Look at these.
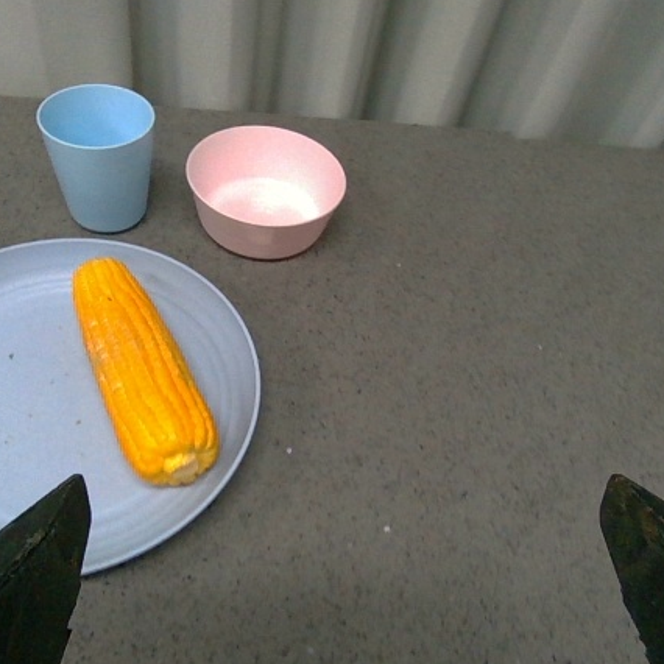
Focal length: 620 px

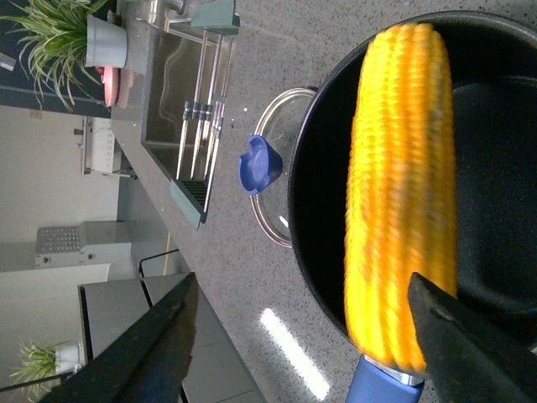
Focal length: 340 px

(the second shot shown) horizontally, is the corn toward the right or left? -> right
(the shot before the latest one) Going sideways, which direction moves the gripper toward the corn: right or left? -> left
